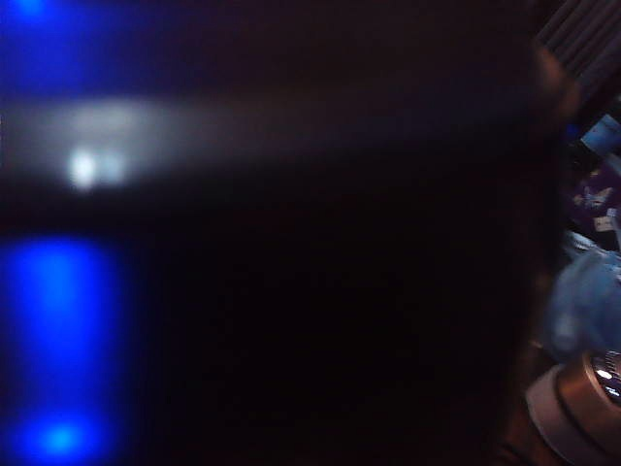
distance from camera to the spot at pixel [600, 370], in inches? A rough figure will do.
I'd say 11 inches.

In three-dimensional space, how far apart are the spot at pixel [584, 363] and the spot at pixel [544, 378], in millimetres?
About 31 millimetres, straight-line.

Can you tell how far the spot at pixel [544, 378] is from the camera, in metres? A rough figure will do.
Maybe 0.31 metres.

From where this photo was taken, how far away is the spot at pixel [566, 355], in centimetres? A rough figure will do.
I'd estimate 36 centimetres.

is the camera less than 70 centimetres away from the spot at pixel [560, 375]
Yes.

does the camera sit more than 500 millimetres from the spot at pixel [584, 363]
No.

